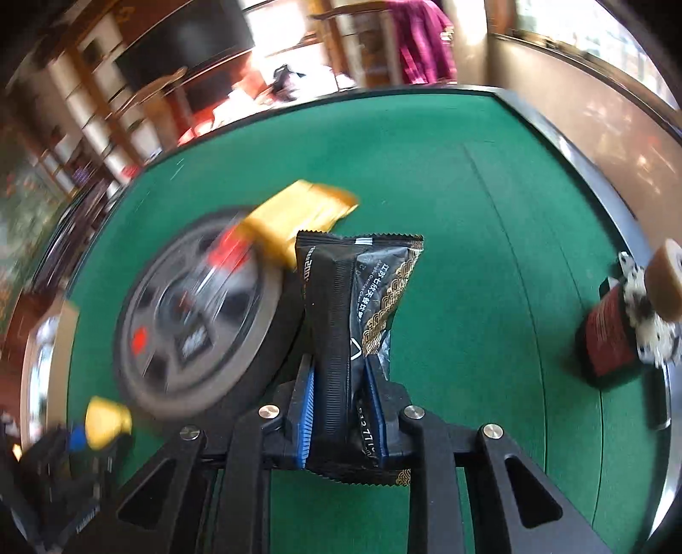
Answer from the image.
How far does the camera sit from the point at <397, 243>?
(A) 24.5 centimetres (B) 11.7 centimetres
B

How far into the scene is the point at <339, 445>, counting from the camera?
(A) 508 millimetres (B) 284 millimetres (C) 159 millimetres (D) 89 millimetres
D

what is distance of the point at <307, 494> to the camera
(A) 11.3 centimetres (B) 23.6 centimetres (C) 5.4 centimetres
A

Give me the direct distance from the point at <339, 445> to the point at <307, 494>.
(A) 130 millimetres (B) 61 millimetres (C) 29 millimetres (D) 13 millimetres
B

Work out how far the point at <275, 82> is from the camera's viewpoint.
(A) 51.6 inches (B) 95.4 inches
A

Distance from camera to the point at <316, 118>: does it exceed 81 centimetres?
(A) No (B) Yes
A

